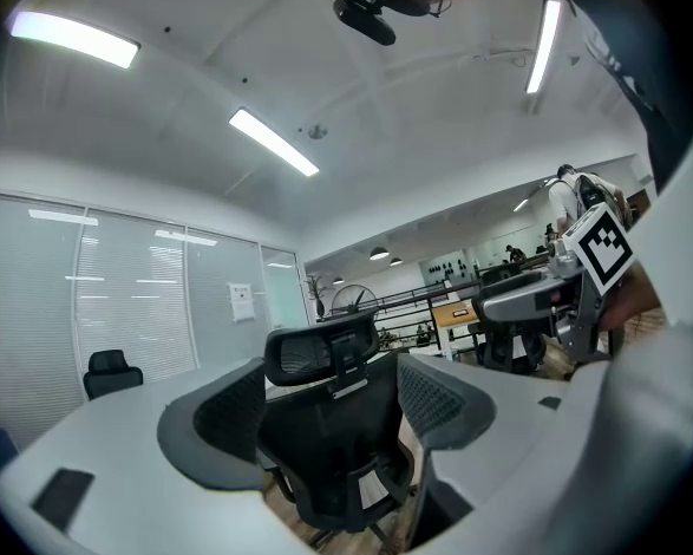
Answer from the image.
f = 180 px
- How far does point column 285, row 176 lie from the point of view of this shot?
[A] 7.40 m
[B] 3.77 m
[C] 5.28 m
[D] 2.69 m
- [D] 2.69 m
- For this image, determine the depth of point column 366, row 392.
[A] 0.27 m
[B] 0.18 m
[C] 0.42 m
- [C] 0.42 m
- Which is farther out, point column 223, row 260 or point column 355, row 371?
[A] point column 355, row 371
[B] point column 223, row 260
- [B] point column 223, row 260
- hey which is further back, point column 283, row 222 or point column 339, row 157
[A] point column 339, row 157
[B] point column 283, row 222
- [B] point column 283, row 222
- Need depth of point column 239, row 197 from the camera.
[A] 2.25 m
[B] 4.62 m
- [A] 2.25 m
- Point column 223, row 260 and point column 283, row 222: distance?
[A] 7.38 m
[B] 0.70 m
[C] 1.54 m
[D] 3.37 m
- [C] 1.54 m
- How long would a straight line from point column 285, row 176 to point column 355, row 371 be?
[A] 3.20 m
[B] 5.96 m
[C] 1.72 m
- [A] 3.20 m
